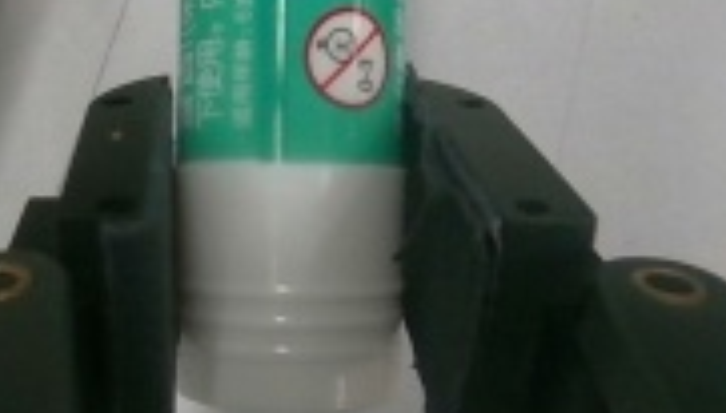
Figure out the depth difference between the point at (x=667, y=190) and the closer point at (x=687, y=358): Approximately 11.6 centimetres.
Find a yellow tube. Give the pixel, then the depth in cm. Not in view.
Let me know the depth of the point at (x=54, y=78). Approximately 16.4 centimetres.
